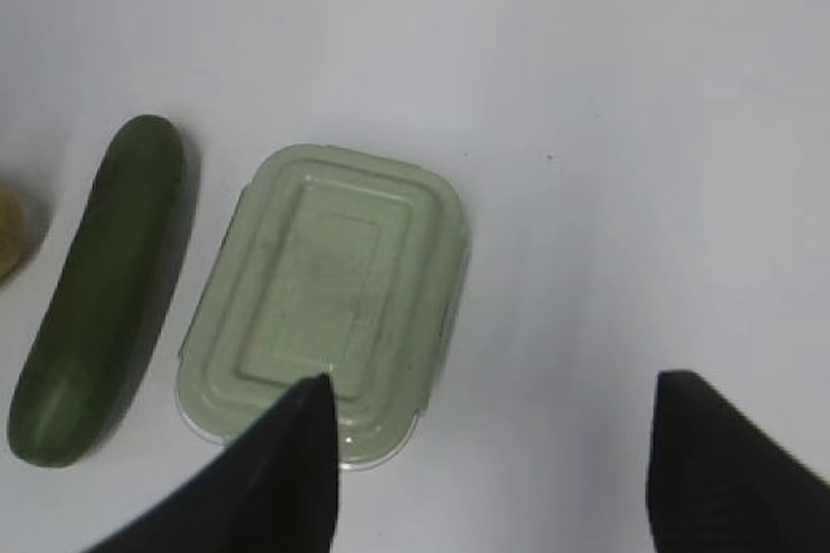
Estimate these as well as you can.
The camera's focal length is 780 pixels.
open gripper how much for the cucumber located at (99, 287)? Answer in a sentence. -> I'd estimate 0.050 m.
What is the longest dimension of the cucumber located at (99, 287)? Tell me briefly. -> Roughly 0.172 m at its longest.
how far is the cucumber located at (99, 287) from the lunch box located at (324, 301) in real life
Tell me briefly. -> Around 0.103 m.
